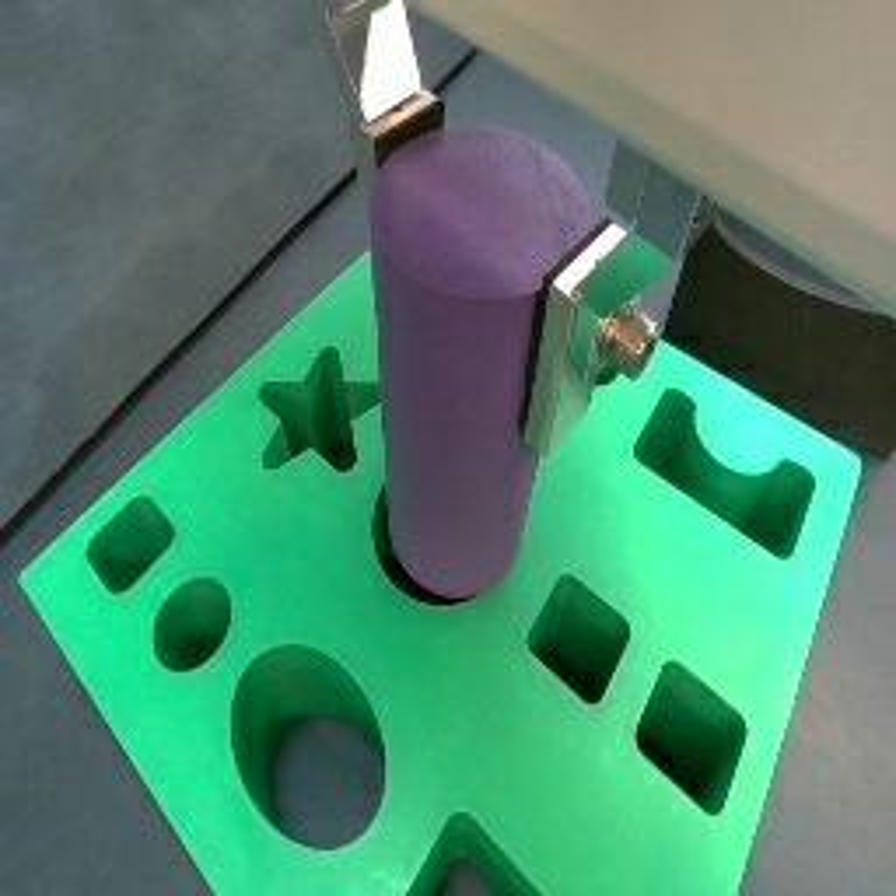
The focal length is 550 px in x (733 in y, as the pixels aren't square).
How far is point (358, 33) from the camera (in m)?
0.124
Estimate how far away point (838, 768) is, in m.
0.207
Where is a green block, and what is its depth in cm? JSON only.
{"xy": [211, 719], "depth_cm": 17.2}
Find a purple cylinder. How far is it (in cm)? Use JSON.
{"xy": [477, 351], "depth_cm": 11.6}
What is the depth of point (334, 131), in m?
0.420
